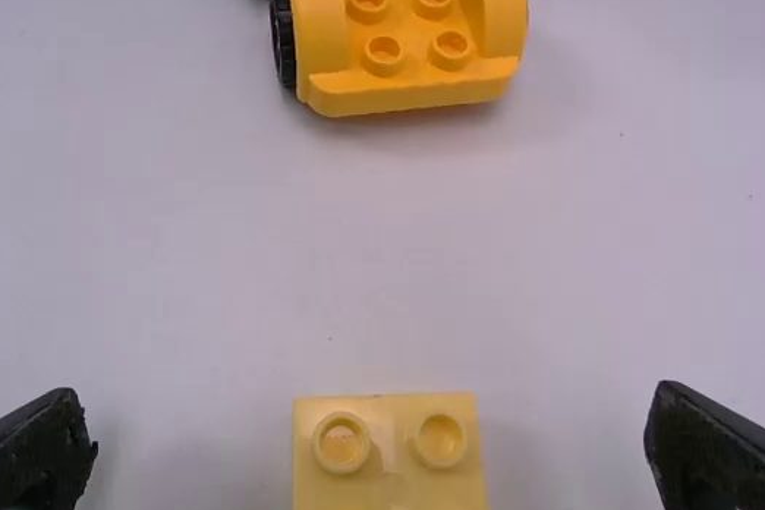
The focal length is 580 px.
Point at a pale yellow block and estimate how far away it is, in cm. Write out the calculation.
Pixel: (393, 472)
Edge pixels: (293, 472), (484, 472)
Span in pixels = 484 - 293 = 191 px
Real span: about 3.1 cm
Distance = focal length * real span / span in pixels = 580 * 3.1 / 191 = 9.4 cm
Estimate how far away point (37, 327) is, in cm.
11.8
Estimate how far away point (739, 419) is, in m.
0.076
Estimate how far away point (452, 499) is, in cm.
9.2
